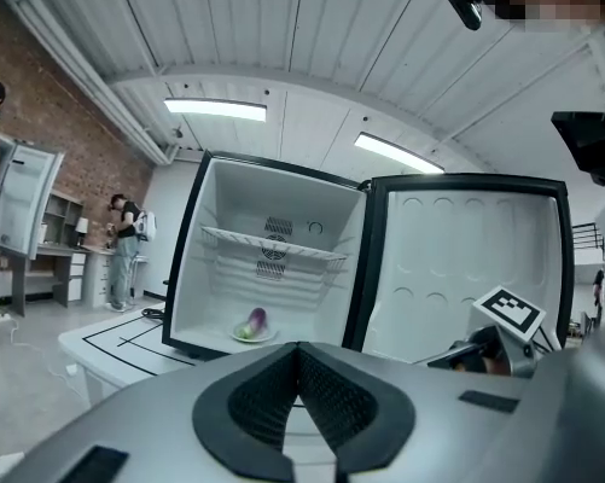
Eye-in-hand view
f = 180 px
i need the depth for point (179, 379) approximately 56 mm
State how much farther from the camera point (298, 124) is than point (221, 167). approximately 1887 mm
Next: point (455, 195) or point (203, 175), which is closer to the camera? point (455, 195)
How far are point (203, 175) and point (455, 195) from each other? approximately 538 mm
